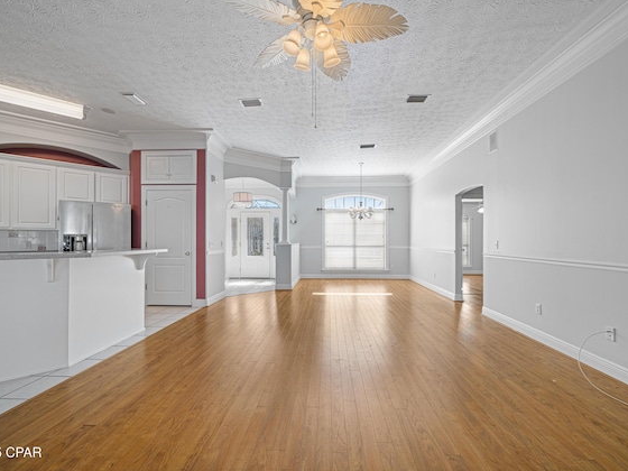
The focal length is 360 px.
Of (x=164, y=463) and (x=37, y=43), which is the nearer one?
(x=164, y=463)

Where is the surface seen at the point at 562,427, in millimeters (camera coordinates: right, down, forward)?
(1497, 1159, 2124)

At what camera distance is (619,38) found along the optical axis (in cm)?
285

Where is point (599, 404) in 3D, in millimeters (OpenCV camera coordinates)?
(1966, 1162, 2423)

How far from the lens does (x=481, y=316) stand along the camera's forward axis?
5333mm

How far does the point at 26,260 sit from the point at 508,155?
17.7 ft

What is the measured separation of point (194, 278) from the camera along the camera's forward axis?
616 cm

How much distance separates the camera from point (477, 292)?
7975mm

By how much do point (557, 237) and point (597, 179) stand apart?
2.45 feet

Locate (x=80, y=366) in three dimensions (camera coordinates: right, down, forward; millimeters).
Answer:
(-2107, 1178, 3249)

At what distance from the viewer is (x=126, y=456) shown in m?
1.88

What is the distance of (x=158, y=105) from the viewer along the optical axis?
16.2 feet

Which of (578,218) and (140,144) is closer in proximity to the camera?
(578,218)

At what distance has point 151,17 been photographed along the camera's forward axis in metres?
3.01

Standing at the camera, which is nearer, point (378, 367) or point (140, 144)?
point (378, 367)

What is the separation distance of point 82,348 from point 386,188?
869 cm

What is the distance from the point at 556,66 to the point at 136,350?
5182mm

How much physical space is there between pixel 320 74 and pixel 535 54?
2.17 m

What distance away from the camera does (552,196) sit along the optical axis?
12.3 ft

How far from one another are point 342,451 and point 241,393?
102 cm

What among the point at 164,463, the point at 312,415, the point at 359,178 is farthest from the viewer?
the point at 359,178

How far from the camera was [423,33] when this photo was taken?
317 cm

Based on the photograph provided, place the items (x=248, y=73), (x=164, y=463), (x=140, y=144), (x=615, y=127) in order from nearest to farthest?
(x=164, y=463)
(x=615, y=127)
(x=248, y=73)
(x=140, y=144)
